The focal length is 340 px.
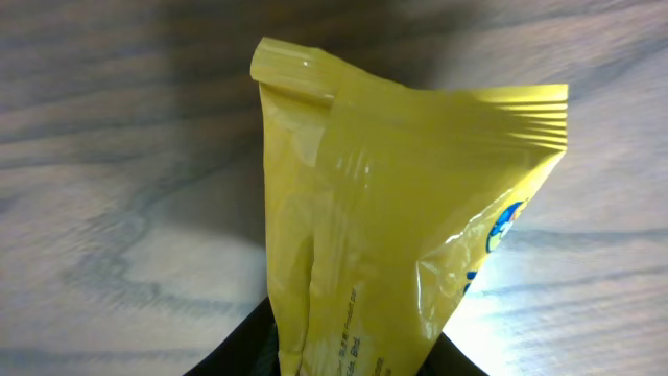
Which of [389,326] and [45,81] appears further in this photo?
[45,81]

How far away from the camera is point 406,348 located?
0.068 metres

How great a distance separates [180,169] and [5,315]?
0.089 meters

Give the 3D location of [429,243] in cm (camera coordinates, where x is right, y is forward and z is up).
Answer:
(1.8, 6.5, -1.1)

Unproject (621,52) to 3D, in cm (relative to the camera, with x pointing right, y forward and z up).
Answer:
(8.0, 9.4, 3.8)

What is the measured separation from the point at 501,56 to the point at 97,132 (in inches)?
4.57

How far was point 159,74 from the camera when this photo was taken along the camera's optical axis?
9.1 cm

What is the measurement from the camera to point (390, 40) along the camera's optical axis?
90 millimetres

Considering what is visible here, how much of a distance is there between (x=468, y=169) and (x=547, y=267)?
0.262 ft

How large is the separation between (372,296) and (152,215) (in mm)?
79

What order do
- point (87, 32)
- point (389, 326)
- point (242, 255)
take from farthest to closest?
point (242, 255)
point (87, 32)
point (389, 326)

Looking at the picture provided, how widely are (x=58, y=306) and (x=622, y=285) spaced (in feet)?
0.676

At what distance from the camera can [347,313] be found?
2.59 inches

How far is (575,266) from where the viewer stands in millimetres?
122

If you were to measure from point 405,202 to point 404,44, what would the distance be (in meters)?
0.048

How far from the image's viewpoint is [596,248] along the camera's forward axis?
0.119 meters

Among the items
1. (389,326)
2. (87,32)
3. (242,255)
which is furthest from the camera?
(242,255)

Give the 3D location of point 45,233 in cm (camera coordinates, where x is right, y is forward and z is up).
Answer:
(-9.4, 10.8, -1.4)

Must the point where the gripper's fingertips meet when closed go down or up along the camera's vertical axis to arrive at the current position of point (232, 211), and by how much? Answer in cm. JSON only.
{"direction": "up", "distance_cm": 2.6}

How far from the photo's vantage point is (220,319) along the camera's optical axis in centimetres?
12.4

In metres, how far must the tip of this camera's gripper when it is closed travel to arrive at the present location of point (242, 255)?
0.038

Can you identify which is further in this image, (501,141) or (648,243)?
(648,243)

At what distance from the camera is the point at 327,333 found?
67 millimetres

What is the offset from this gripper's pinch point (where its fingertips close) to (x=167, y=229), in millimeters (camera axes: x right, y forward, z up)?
(-54, 14, 21)

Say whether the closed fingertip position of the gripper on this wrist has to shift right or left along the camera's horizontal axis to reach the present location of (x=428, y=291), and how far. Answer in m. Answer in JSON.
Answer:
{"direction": "right", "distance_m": 0.018}

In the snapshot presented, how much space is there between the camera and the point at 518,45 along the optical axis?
9.2 cm
